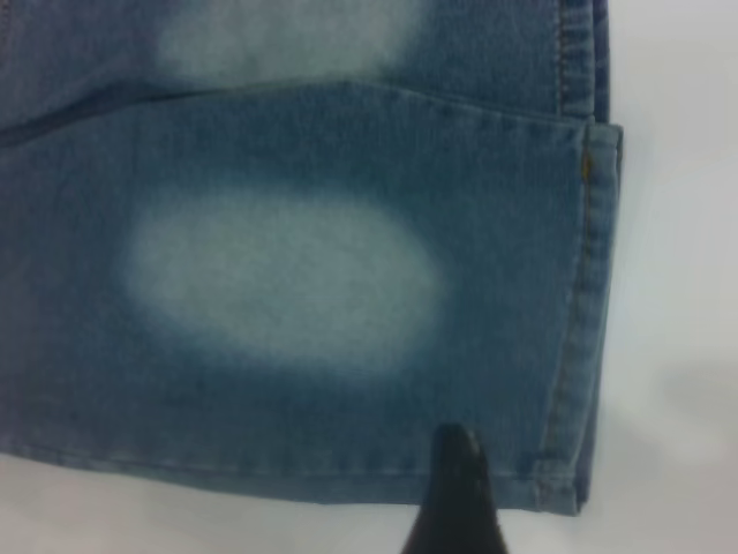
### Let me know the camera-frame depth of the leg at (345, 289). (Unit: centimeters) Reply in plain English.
The leg at (345, 289) is at a depth of 39.7 cm.

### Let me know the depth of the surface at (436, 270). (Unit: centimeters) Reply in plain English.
The surface at (436, 270) is at a depth of 38.5 cm.

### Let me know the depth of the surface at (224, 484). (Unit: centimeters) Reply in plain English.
The surface at (224, 484) is at a depth of 40.7 cm.

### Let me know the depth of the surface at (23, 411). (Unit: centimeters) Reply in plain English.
The surface at (23, 411) is at a depth of 44.8 cm.

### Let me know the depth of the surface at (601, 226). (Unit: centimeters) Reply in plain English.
The surface at (601, 226) is at a depth of 37.1 cm.

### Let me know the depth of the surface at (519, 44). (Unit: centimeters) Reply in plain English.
The surface at (519, 44) is at a depth of 39.8 cm.

